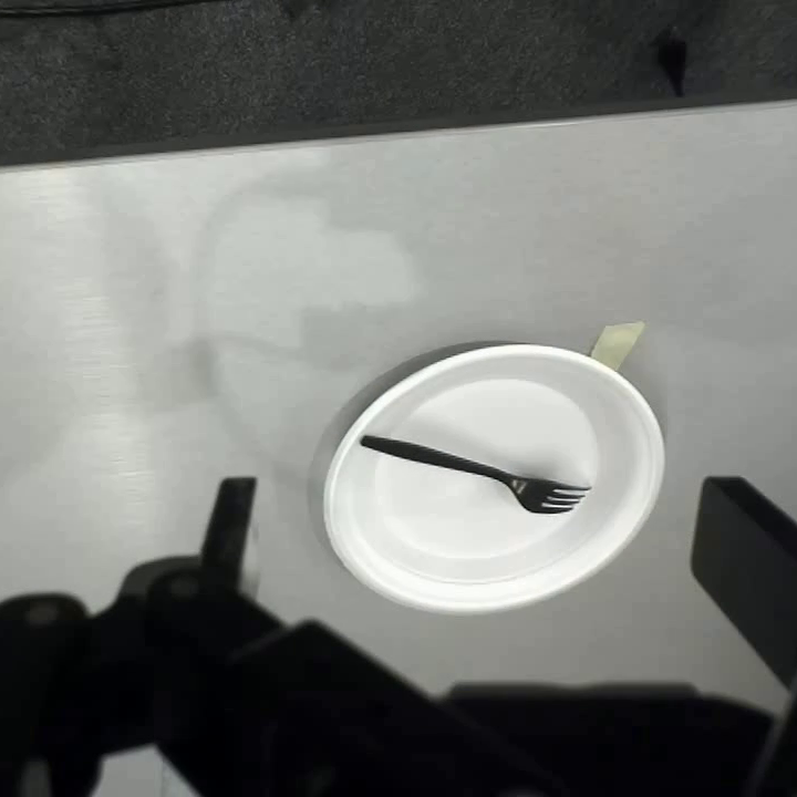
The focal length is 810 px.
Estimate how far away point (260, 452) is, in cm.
54.3
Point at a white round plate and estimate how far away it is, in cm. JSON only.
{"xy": [469, 593], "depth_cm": 59.5}
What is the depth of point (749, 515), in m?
0.140
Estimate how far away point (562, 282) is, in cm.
49.0
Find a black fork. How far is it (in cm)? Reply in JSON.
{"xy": [447, 461], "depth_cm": 52.8}
